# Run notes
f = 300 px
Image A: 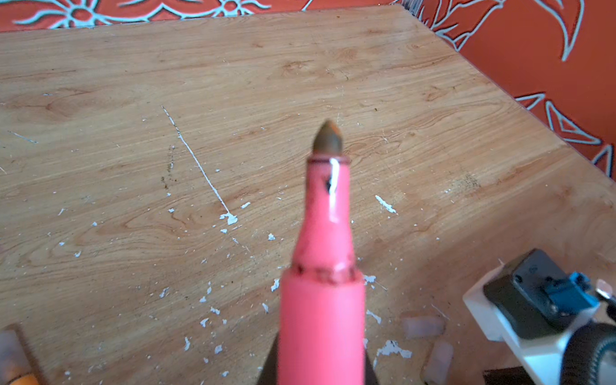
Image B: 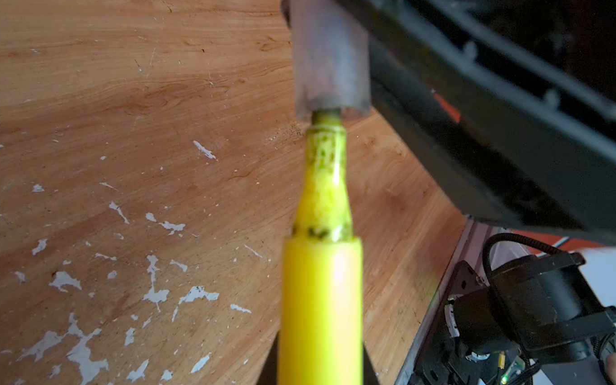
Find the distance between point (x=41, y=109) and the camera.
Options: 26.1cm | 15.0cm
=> 26.1cm
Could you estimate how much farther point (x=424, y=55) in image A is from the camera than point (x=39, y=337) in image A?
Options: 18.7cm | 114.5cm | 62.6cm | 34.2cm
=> 34.2cm
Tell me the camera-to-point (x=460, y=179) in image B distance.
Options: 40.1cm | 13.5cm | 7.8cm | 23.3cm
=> 7.8cm
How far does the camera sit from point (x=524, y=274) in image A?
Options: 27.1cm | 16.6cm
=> 16.6cm
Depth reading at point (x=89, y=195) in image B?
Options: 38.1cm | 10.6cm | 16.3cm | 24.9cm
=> 24.9cm
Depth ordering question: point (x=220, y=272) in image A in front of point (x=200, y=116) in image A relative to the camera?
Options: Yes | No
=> Yes
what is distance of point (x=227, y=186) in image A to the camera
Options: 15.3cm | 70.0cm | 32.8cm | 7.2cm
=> 32.8cm
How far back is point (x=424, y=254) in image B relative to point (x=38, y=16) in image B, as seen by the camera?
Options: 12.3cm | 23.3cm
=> 12.3cm
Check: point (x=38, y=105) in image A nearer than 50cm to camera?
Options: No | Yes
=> Yes
